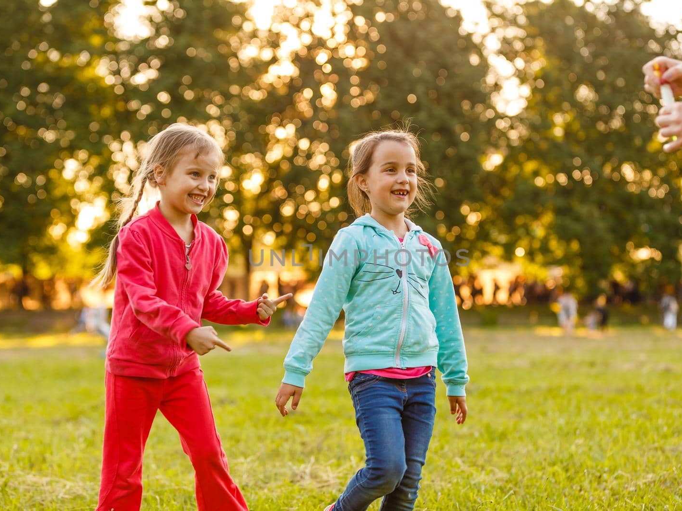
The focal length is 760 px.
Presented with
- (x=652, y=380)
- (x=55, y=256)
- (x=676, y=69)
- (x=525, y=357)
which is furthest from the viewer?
(x=55, y=256)

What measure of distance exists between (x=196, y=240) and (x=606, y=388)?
7.32 m

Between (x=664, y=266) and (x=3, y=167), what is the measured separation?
27.2 m

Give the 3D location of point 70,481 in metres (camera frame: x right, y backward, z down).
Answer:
(-1.85, -5.23, 1.55)

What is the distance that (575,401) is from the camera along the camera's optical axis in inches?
325

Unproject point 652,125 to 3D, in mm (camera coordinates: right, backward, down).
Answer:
(13231, -31937, -5536)

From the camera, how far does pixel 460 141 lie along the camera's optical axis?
3001 cm

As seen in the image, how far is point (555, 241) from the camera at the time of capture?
31.8 meters

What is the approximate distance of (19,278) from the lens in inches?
1476

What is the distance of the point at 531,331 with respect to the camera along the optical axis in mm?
26687

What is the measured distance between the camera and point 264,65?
31404 millimetres

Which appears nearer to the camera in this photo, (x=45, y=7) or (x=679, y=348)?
(x=679, y=348)

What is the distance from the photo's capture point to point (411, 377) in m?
3.49

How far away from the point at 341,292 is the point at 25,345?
22199mm

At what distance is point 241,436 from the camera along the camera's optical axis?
6.71 meters

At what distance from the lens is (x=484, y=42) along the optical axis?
32.6 meters

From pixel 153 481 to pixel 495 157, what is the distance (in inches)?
1160

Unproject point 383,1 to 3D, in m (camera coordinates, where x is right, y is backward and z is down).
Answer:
(1.73, -30.75, -10.31)

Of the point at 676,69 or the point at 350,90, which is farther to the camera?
the point at 350,90

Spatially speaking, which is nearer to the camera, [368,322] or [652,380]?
[368,322]

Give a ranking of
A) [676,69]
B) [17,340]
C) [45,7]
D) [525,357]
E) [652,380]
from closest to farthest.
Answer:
1. [676,69]
2. [652,380]
3. [525,357]
4. [17,340]
5. [45,7]

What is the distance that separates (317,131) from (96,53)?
9.19 metres

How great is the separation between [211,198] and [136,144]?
26.8 m
